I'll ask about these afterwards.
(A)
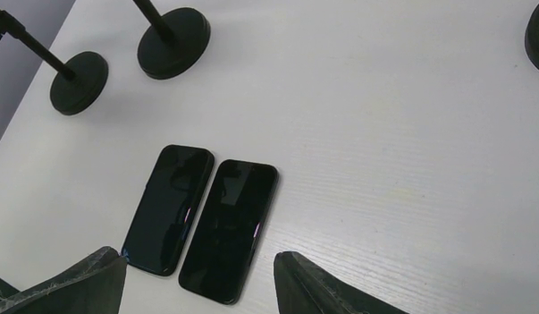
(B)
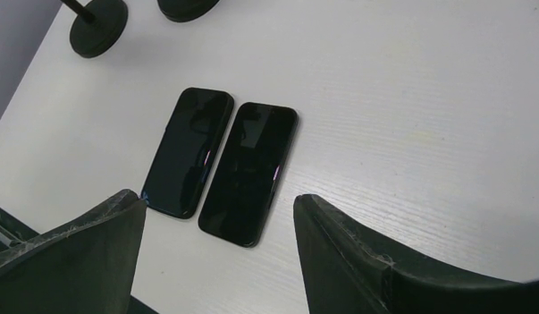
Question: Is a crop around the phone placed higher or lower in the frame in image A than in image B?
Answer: lower

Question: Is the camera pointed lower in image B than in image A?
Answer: yes

